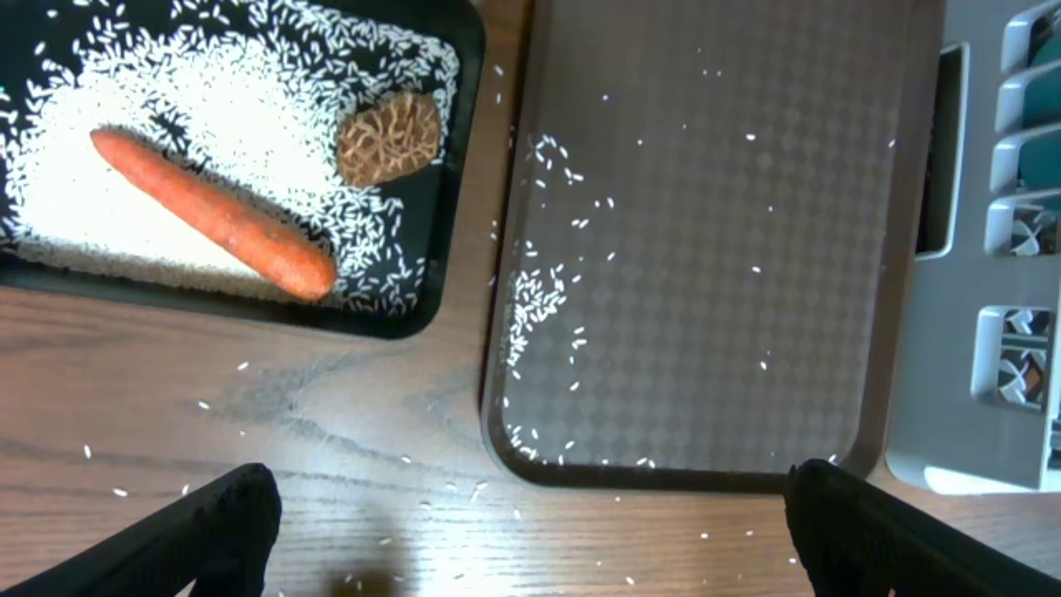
Prompt: How long is it, the orange carrot near (262, 242) in cm?
Response: 14.1

Prompt: How wide should I open the fingers to get around the orange carrot near (262, 242) in cm?
Response: 2.2

Prompt: Distance between the orange carrot near (262, 242) and the black tray near (738, 307) please
Report lengths in cm.
Response: 29.7

Prompt: Compare the orange carrot near (262, 242) with the black tray near (738, 307): which one is closer to the camera?
Response: orange carrot

